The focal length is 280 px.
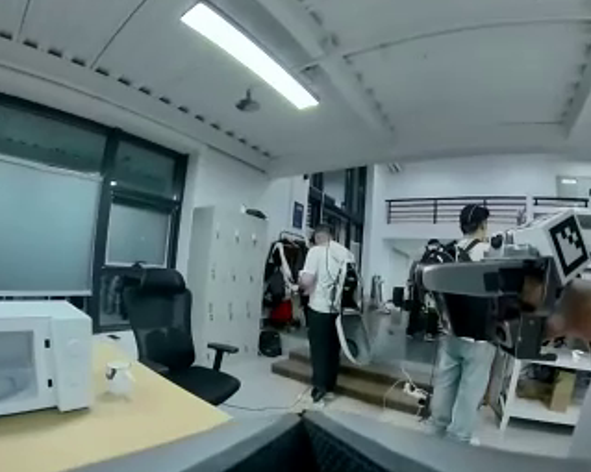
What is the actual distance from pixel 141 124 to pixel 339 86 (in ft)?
6.95

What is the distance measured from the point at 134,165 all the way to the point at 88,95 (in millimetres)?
1005

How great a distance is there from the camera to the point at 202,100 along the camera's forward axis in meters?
2.90

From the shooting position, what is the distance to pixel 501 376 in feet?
7.63

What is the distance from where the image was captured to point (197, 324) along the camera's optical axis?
304.8 cm

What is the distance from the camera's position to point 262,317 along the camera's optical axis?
4.06 m

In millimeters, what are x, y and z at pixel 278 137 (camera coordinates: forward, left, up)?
(3731, 226, 1331)

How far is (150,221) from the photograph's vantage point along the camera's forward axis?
3.24 meters

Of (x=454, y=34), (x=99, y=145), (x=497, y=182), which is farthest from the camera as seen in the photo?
(x=497, y=182)

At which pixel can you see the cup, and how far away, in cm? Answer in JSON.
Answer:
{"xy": [113, 378], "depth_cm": 70.4}

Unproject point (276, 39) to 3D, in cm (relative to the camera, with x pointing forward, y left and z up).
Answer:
(200.6, 14.9, 154.6)

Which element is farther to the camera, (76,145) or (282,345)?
(282,345)

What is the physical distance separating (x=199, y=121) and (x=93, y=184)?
1431 millimetres

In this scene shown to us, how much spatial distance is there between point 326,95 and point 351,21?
952mm

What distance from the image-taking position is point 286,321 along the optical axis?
4.16 meters

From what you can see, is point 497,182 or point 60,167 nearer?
point 60,167

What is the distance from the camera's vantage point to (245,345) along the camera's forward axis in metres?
3.45

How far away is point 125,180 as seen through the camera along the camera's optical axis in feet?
9.92
